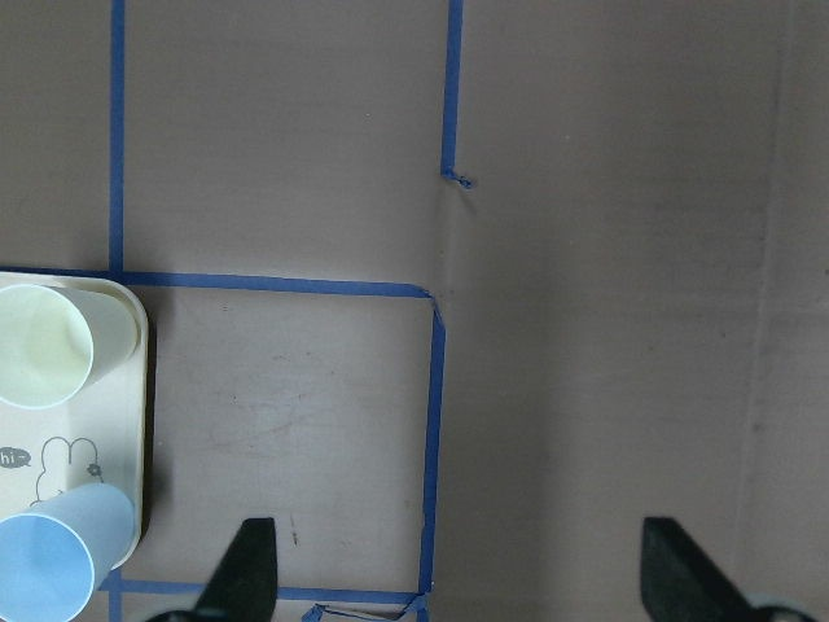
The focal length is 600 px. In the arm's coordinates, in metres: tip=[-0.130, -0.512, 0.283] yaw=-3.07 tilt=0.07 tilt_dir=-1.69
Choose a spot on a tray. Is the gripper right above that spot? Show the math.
Tray: pixel (82, 441)
Spot straight below the gripper: (432, 374)
Gap right in the picture ≈ -0.266 m
Gap up in the picture ≈ -0.045 m
Picture right, in the arm's axes = (cos(yaw), sin(yaw)) = (cos(-3.07), sin(-3.07)) = (-0.997, -0.072)
Picture up, in the arm's axes = (-sin(yaw), cos(yaw)) = (0.072, -0.997)
Move = gap right · picture right + gap up · picture up = -0.266 · (-0.997, -0.072) + (-0.045) · (0.072, -0.997) = (0.262, 0.064) m
Goal = tip + move = (-0.130, -0.512) + (0.262, 0.064) = (0.132, -0.448) m
Distance to move = √(0.262² + 0.064²) = 0.270 m
Lined up (within 0.02 m)? 0.270 ≥ 0.02, so no
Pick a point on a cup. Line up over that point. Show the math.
Cup: pixel (65, 336)
Spot straight below the gripper: (432, 374)
Gap right in the picture ≈ -0.272 m
Gap up in the picture ≈ 0.036 m
Picture right, in the arm's axes = (cos(yaw), sin(yaw)) = (cos(-3.07), sin(-3.07)) = (-0.997, -0.072)
Picture up, in the arm's axes = (-sin(yaw), cos(yaw)) = (0.072, -0.997)
Move = gap right · picture right + gap up · picture up = -0.272 · (-0.997, -0.072) + 0.036 · (0.072, -0.997) = (0.274, -0.016) m
Goal = tip + move = (-0.130, -0.512) + (0.274, -0.016) = (0.144, -0.528) m
Distance to move = √(0.274² + (-0.016)²) = 0.274 m
Lined up before moving (within 0.02 m)? 0.274 ≥ 0.02, so no
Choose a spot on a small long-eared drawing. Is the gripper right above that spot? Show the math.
Small long-eared drawing: pixel (13, 459)
Spot straight below the gripper: (432, 374)
Gap right in the picture ≈ -0.320 m
Gap up in the picture ≈ -0.058 m
Picture right, in the arm's axes = (cos(yaw), sin(yaw)) = (cos(-3.07), sin(-3.07)) = (-0.997, -0.072)
Picture up, in the arm's axes = (-sin(yaw), cos(yaw)) = (0.072, -0.997)
Move = gap right · picture right + gap up · picture up = -0.320 · (-0.997, -0.072) + (-0.058) · (0.072, -0.997) = (0.315, 0.081) m
Goal = tip + move = (-0.130, -0.512) + (0.315, 0.081) = (0.185, -0.431) m
Distance to move = √(0.315² + 0.081²) = 0.325 m
Lined up (within 0.02 m)? 0.325 ≥ 0.02, so no
